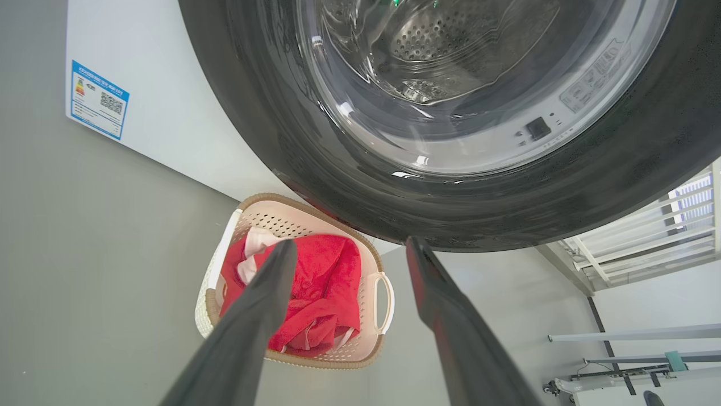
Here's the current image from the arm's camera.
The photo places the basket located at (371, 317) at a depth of 46.8 cm.
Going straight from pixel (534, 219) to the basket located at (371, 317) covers 29.3 cm.
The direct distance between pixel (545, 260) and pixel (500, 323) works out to 95.4 cm.
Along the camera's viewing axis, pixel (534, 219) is 31.2 cm out.
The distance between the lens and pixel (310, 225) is 47.2 cm.
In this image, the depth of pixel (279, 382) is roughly 43.1 cm.
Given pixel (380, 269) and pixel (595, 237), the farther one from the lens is pixel (595, 237).
